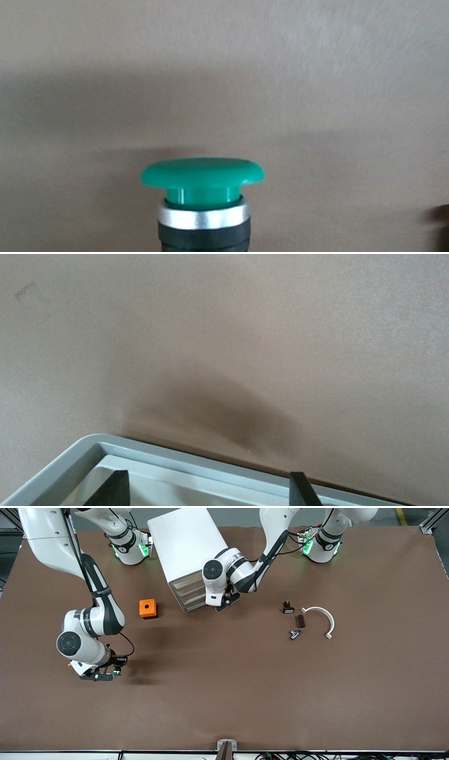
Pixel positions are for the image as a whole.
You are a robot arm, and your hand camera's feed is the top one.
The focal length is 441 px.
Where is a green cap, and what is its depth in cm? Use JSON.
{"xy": [202, 175], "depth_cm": 13.4}
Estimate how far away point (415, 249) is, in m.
0.220
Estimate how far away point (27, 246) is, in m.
0.207
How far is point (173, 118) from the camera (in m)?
0.200
